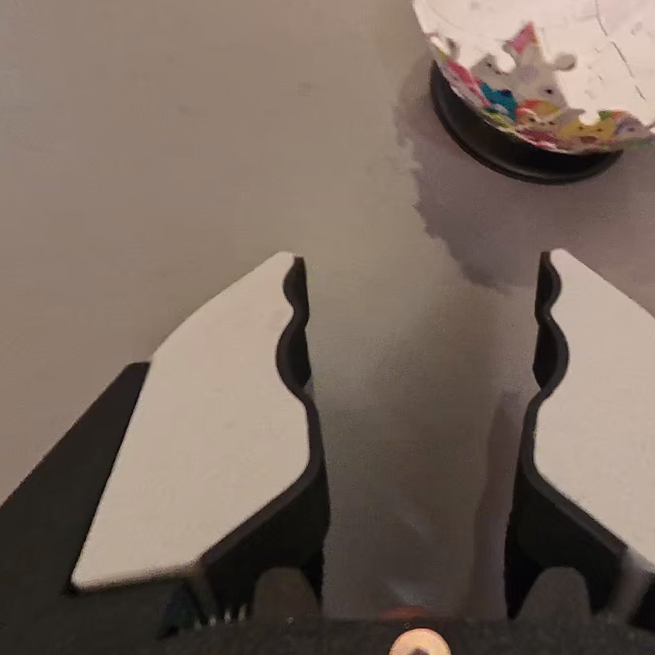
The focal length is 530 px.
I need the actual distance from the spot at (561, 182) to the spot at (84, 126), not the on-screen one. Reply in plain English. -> In the real scene, the spot at (561, 182) and the spot at (84, 126) are separated by 182 millimetres, point to point.
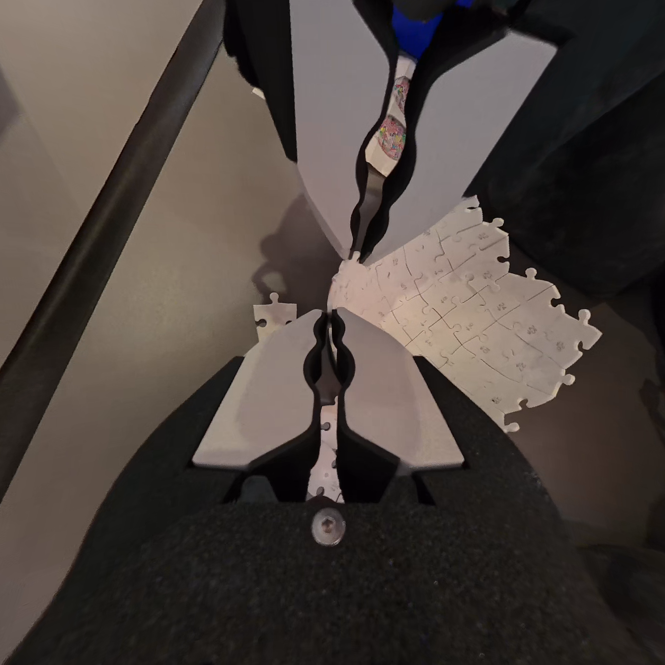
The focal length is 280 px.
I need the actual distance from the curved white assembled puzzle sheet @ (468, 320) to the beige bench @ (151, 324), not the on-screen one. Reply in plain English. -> In the real scene, the curved white assembled puzzle sheet @ (468, 320) and the beige bench @ (151, 324) are separated by 198 millimetres, point to point.
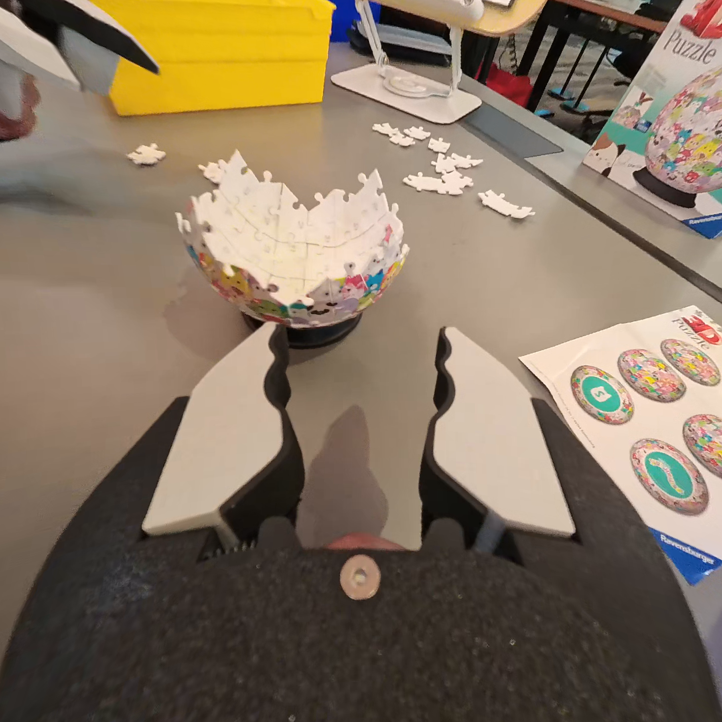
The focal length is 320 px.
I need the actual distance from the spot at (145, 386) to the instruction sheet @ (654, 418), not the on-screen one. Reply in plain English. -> In the real scene, the spot at (145, 386) and the instruction sheet @ (654, 418) are separated by 333 millimetres, point to point.
